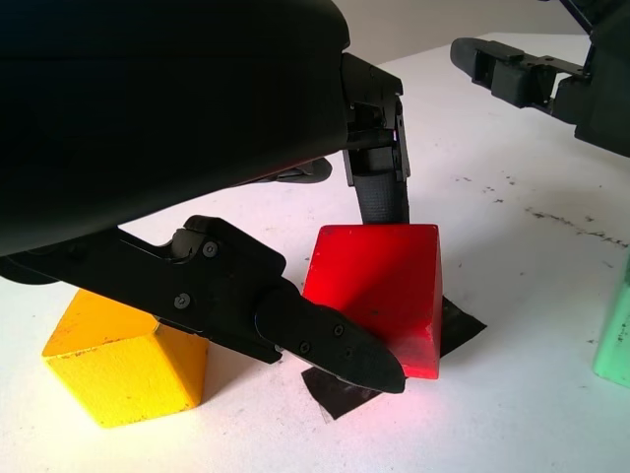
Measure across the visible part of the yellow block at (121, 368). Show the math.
Physical size ≈ 6.7 cm
Edges: (50, 336), (198, 404)
Apparent size = √((198 - 50)² + (404 - 336)²) = 163 px
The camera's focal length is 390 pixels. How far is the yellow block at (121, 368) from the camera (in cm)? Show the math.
Depth = focal length × physical size / apparent size = 390 × 6.7 / 163 = 16.0 cm
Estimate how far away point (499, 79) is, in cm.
20.4
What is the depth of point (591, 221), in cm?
23.4
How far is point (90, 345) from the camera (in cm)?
14.8
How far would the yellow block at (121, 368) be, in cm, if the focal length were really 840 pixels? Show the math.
Depth = focal length × physical size / apparent size = 840 × 6.7 / 163 = 34.5 cm
